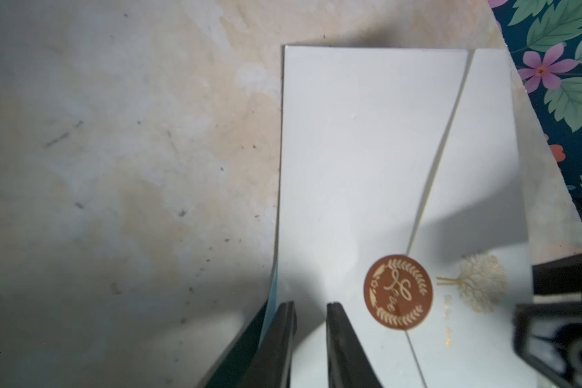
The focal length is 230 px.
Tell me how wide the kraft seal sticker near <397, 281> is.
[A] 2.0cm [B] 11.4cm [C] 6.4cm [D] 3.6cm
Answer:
D
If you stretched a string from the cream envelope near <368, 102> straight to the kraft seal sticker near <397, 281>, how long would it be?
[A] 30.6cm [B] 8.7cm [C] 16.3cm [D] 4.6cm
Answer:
B
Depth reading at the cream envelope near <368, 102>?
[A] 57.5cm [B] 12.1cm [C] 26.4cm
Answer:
B
